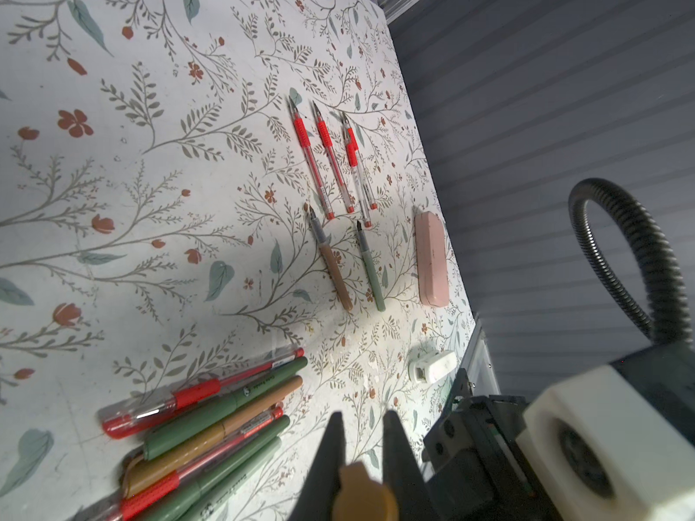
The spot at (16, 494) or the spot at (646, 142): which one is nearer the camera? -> The spot at (16, 494) is nearer.
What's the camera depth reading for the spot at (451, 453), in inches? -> Maybe 5.7 inches.
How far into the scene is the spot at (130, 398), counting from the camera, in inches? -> I'd say 7.3 inches.
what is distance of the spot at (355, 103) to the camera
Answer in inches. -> 18.0 inches from the camera.
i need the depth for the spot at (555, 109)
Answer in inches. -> About 22.0 inches.
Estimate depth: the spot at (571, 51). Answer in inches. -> I'd say 20.5 inches.
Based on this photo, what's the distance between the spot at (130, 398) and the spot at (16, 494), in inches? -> Looks like 2.1 inches.
